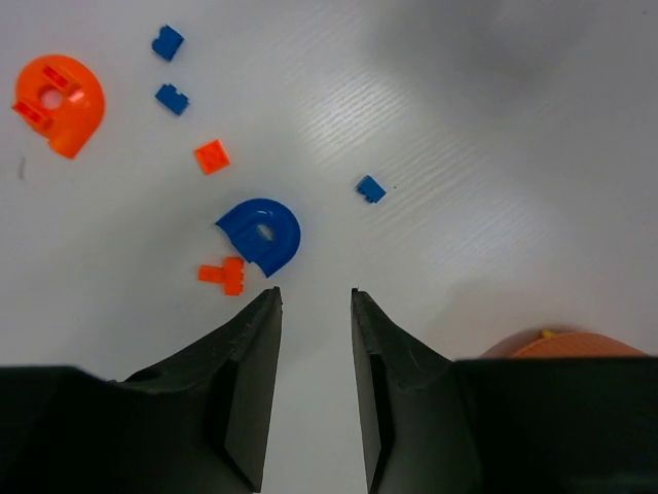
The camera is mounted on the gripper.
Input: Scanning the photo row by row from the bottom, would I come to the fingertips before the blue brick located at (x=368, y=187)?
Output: yep
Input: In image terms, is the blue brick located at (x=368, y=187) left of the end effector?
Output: nope
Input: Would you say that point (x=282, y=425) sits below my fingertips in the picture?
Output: yep
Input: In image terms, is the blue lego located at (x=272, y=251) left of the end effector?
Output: yep
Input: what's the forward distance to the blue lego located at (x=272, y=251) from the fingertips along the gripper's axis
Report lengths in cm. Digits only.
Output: 7.7
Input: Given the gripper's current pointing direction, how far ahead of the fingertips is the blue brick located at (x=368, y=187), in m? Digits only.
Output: 0.109
